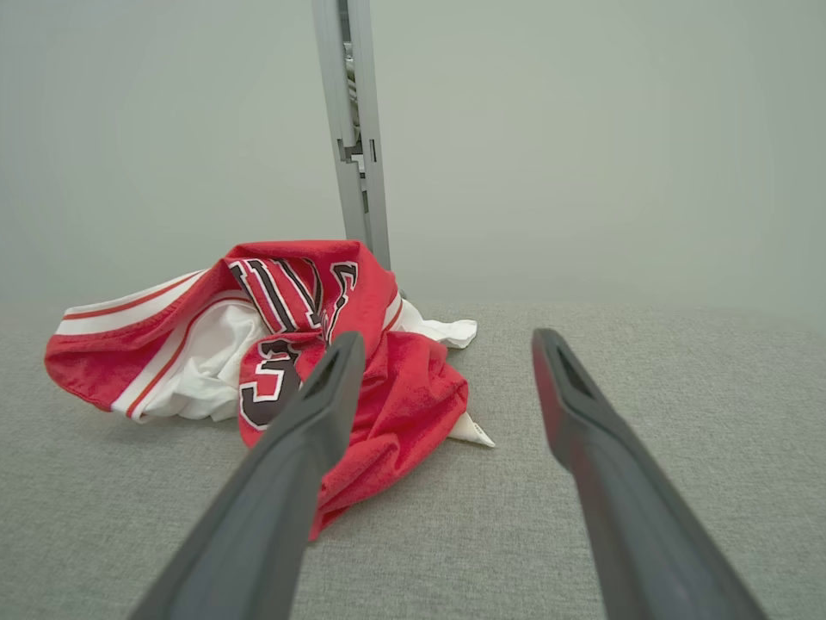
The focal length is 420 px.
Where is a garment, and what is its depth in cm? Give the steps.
Position in the image: (200, 347)
Edges: (243, 438), (360, 243)
Span in pixels = sqrt((360 - 243)^2 + (438 - 243)^2) = 227 px
Physical span ≈ 14.0 cm
Depth = focal length * physical span / span in pixels = 420 * 14.0 / 227 = 25.9 cm
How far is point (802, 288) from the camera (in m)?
0.73
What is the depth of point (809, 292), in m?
0.74
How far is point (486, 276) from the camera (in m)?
0.78
